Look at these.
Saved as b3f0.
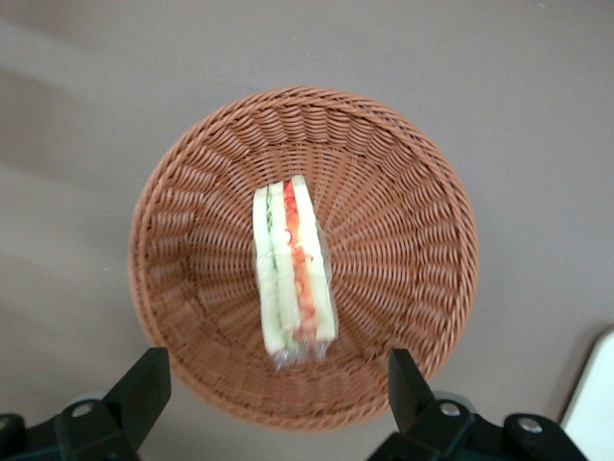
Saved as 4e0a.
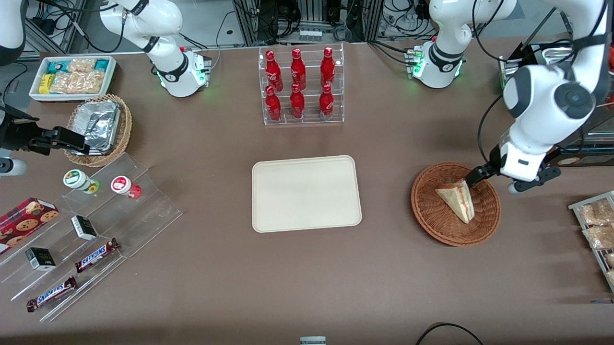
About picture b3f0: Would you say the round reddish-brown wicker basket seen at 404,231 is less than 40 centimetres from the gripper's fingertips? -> Yes.
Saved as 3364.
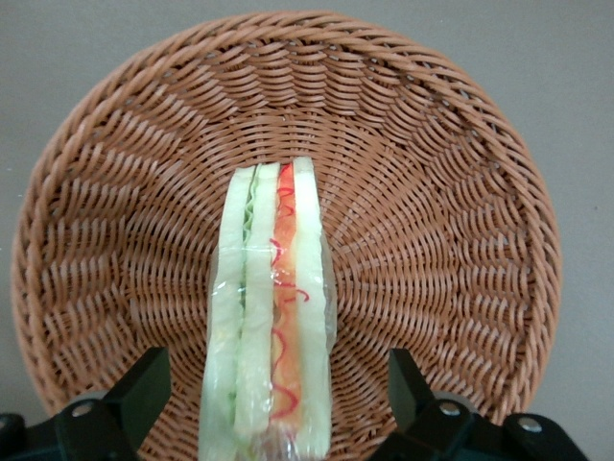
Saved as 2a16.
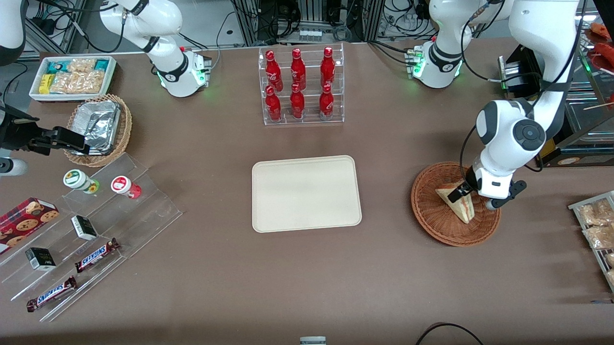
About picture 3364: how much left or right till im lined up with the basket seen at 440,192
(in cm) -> Right: 9.7 centimetres.
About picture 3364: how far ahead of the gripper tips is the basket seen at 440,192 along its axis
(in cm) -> 8.6 centimetres.
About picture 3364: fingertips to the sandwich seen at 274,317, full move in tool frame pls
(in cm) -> Left: 0.2 centimetres, up: 2.4 centimetres, back: 1.7 centimetres.
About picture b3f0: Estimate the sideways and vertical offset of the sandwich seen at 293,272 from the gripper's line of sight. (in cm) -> Right: 0.1 centimetres, up: 1.1 centimetres.
